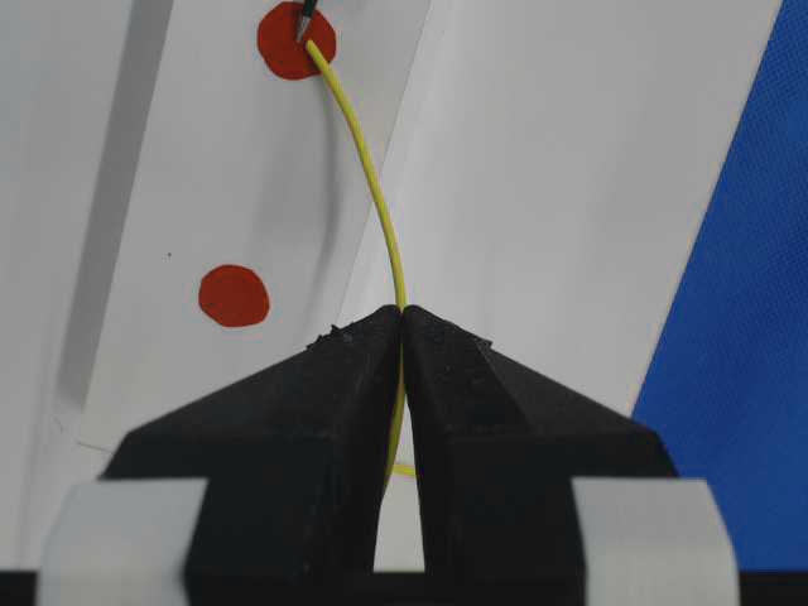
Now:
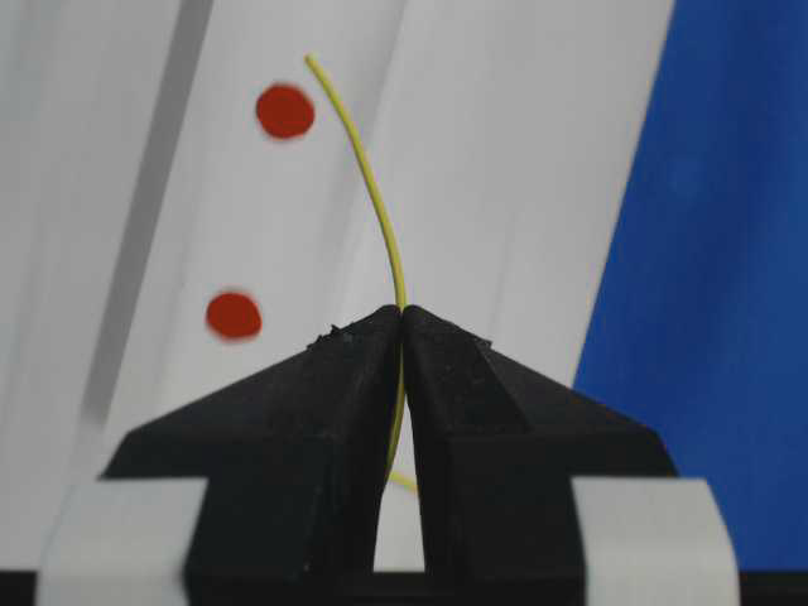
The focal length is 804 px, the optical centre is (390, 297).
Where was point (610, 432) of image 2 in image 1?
on the gripper
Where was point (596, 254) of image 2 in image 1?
[688, 216]
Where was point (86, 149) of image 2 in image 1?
[44, 74]
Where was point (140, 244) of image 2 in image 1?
[117, 197]
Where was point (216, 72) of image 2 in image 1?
out of view
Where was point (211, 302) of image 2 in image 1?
[206, 279]
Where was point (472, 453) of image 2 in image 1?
on the gripper
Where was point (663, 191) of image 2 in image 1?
[778, 136]
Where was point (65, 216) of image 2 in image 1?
[21, 160]
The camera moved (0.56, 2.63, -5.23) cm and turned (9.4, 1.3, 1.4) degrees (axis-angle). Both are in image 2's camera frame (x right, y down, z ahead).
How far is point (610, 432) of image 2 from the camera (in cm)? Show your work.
In image 1: it moves with the camera, so can't triangulate
Estimated depth ≈ 7.8 cm
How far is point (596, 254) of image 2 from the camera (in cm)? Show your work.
In image 1: (688, 216)
Lens distortion: small
Without the rotation = (688, 216) rotated by (-9.4, -1.3, -1.4) degrees = (666, 341)
Shift in y = 341 - 254 = 87 px
Pixels from centre = 341 - 297 = 44 px
Depth = (focal length × move down - pixels from centre × move ahead) / shift = (804 × 2.63 - 44 × (-5.23)) / 87 = (2114.52 - (-230.12)) / 87 = 2344.64 / 87 = 26.9 cm
